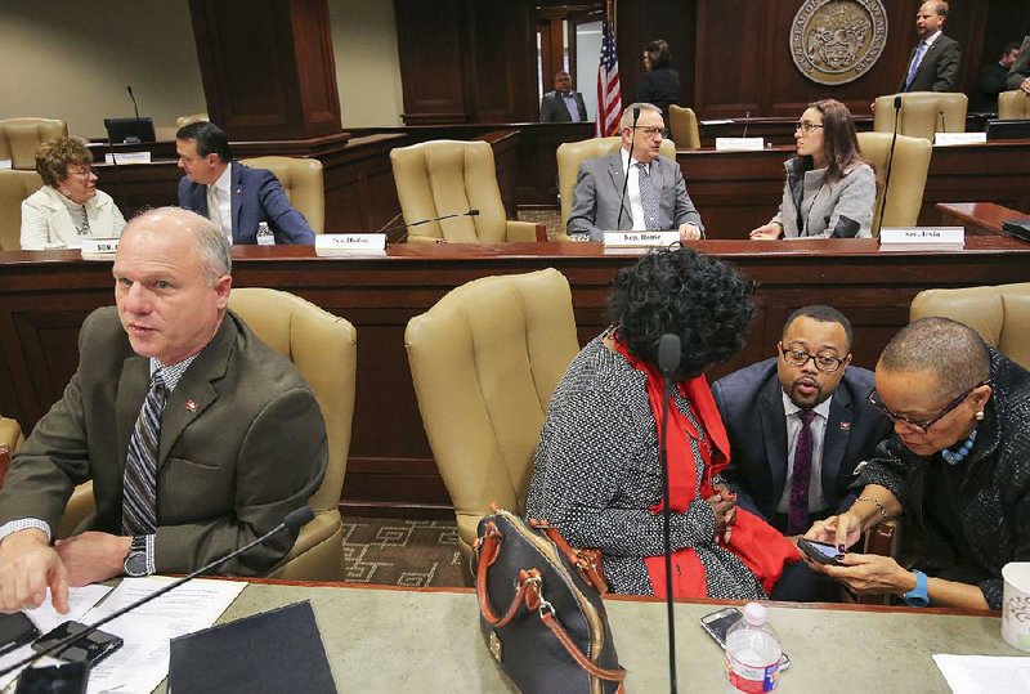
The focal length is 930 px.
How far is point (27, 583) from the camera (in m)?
1.62
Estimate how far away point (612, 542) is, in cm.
186.8
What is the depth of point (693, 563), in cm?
193.6
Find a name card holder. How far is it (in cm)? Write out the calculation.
Location: (922, 238)
Edge pixels: (880, 238), (964, 238)
Size in pixels = 964 - 880 = 84 px
Physical size ≈ 24.5 cm
Depth = focal length * physical size / size in pixels = 930 * 24.5 / 84 = 271.2 cm
